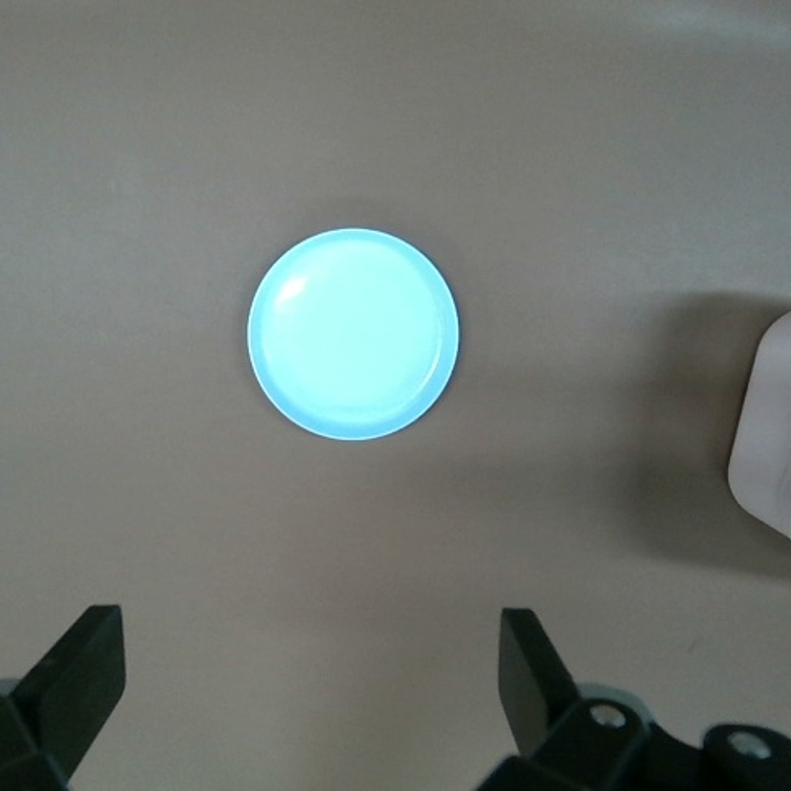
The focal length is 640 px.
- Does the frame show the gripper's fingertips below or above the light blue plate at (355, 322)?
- below
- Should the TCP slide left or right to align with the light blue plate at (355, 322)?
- right
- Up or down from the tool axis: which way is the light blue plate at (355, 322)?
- up
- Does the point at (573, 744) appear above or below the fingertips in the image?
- below
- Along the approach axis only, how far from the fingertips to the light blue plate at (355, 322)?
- 42 cm
